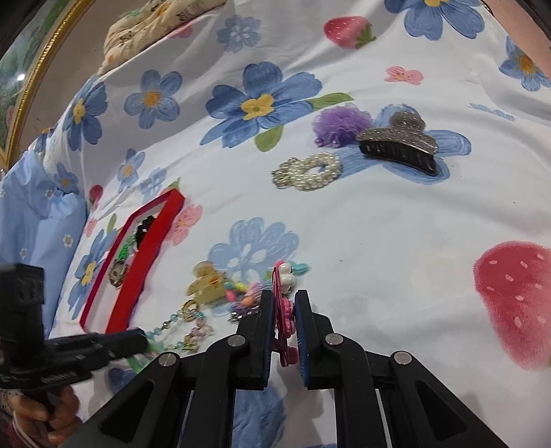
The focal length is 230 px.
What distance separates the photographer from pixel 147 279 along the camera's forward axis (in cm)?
28.4

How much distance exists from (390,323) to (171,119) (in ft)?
2.023

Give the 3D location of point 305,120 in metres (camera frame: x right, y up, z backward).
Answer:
(0.047, 0.167, -0.335)

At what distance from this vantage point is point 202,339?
0.176 m

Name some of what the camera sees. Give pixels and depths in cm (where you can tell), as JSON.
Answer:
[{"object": "floral bedsheet", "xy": [387, 243], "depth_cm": 15.6}, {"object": "purple pom-pom", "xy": [337, 124], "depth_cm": 25.5}, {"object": "pearl bracelet", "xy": [308, 169]}, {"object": "beaded chain", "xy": [183, 328]}, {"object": "pink flower hair clip", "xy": [281, 309], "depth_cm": 11.5}]

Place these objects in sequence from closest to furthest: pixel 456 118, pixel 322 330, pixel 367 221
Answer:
pixel 322 330, pixel 367 221, pixel 456 118

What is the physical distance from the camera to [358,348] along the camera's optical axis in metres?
0.068

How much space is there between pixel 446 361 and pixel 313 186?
0.649 ft

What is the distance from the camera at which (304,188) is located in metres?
0.238

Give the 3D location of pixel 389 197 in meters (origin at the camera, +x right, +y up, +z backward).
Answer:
(0.098, 0.024, -0.178)

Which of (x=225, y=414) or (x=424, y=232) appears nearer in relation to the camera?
(x=225, y=414)

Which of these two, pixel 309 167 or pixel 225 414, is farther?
pixel 309 167

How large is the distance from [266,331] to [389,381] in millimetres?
53

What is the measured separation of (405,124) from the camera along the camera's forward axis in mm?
187

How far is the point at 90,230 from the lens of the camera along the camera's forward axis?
586 mm

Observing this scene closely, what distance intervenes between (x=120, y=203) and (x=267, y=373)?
67.8 cm

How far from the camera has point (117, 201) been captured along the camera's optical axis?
55.0 centimetres

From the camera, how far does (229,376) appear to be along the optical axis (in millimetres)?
59
